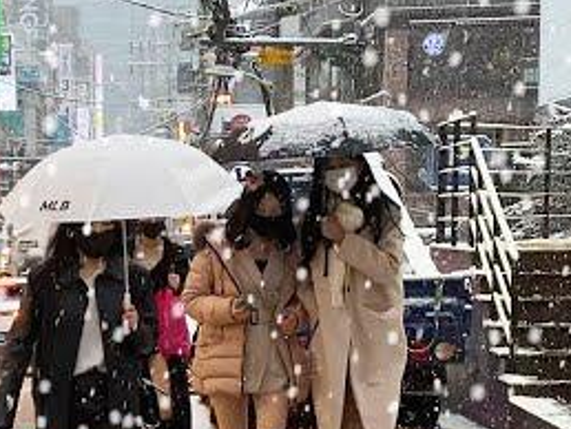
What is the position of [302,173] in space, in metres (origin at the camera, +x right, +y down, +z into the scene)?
(0.20, -0.50, 14.41)

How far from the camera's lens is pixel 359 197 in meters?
6.86

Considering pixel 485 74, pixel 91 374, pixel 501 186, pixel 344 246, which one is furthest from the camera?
pixel 485 74

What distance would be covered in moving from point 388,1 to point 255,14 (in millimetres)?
8520

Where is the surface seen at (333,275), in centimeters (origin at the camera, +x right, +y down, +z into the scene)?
(28, 37, 686)

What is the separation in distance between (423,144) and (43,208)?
10.5ft

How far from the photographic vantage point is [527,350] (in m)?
11.2

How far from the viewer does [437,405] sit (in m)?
11.7

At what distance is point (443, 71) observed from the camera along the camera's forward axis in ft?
142

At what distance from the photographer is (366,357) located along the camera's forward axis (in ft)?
22.6

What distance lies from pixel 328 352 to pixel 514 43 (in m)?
37.9

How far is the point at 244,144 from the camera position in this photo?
737cm

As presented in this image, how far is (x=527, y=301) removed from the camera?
38.3ft

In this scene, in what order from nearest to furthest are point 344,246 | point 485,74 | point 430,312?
point 344,246 < point 430,312 < point 485,74

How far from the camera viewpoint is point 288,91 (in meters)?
47.3

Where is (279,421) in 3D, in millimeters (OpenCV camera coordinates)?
(-32, 1251, 6863)

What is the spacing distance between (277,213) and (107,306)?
68.1 inches

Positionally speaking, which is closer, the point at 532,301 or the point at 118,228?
the point at 118,228

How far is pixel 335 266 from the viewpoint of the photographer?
22.5 ft

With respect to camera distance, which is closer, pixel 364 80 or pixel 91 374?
pixel 91 374

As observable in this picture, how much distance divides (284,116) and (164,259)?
1714 mm

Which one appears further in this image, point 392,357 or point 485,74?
point 485,74

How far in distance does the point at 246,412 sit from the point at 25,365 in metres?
1.85
